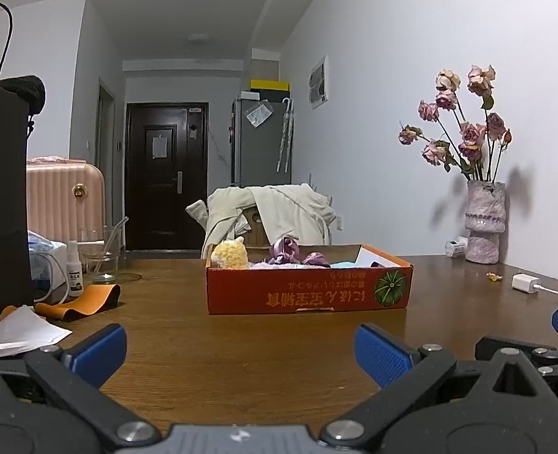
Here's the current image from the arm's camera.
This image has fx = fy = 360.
(1) How far away does point <236, 173> sit from the point where this was shot?
Solution: 3.3 meters
(2) What's the camera's distance to point <261, 125>?
Solution: 3.3 meters
(3) As seen in the photo, which lies farther from the camera: point <151, 132> or point <196, 388>?
Solution: point <151, 132>
(4) Am I right that point <37, 103> is closer to the camera than point <6, 33>, or not? Reply YES or NO.
Solution: YES
